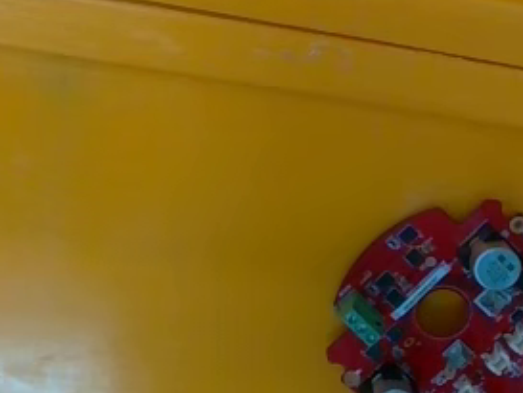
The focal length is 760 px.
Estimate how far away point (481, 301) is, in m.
0.272
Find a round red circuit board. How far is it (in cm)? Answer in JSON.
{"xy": [514, 336], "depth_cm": 27.4}
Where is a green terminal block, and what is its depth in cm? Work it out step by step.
Location: (364, 321)
Edges: (342, 299), (380, 337)
Size in pixels = √((380 − 342)² + (337 − 299)²) = 54 px
Real size ≈ 1.9 cm
Depth = focal length × real size ÷ size in pixels = 760 × 1.9 ÷ 54 = 26.7 cm
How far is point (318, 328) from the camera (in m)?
0.283
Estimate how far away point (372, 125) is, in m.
0.260
